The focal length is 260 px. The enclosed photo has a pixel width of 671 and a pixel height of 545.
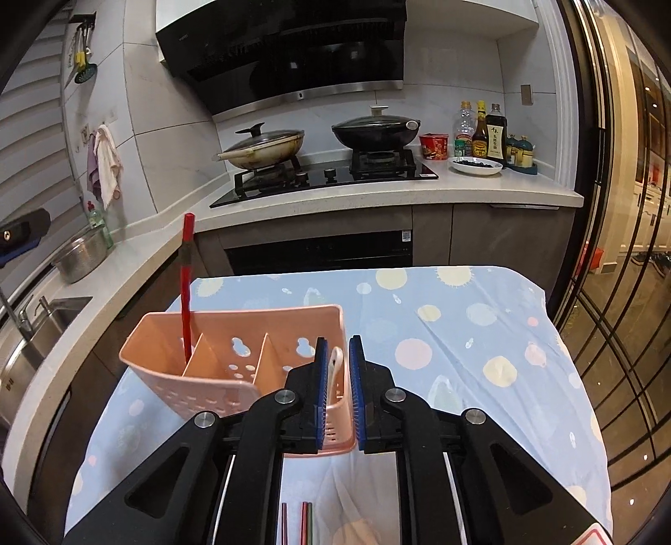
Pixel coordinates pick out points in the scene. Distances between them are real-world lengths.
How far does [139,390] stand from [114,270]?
18.39 inches

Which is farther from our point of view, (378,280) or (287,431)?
(378,280)

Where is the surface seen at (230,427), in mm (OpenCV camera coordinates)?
(-34, 46, 69)

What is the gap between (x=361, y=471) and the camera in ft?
0.652

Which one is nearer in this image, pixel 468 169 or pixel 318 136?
pixel 468 169

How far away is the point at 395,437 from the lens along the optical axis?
64mm

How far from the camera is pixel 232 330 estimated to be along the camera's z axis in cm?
20.1

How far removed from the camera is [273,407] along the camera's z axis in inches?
2.79

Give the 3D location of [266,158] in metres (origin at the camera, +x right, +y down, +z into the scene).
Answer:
(-0.249, -0.433, 0.819)

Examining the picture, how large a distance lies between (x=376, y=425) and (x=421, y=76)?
131.8cm

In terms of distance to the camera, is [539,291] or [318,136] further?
[318,136]

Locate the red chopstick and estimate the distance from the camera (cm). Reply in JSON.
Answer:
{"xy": [185, 294], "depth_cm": 18.5}

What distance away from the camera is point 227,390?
0.142 m

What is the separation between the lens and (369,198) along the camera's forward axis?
2.172 ft

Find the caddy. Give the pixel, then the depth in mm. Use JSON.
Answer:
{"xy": [235, 356], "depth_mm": 219}

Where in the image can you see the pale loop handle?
(336, 367)

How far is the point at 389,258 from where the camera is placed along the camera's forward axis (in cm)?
78.5

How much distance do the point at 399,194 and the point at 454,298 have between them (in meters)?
0.378

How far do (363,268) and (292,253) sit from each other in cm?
22.6

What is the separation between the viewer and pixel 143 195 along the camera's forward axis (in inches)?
26.88
